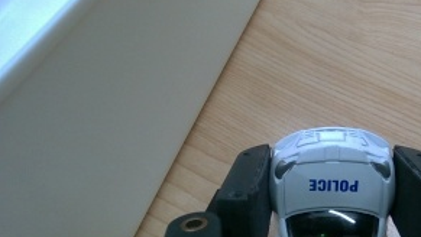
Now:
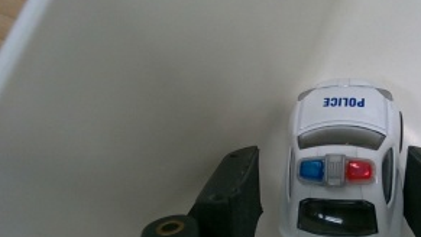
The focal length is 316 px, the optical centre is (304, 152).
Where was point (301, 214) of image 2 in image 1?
moved
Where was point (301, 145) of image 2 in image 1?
moved
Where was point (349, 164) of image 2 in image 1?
moved
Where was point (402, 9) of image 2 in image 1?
out of view
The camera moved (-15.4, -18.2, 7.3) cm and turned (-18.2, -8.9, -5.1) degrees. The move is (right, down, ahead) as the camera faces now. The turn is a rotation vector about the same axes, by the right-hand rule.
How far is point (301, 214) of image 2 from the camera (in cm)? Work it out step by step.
Same point in image 1: it moved, so can't triangulate
Depth by eye ≈ 8.8 cm
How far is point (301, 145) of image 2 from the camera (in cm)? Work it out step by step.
Same point in image 1: it moved, so can't triangulate
Depth by eye ≈ 8.9 cm
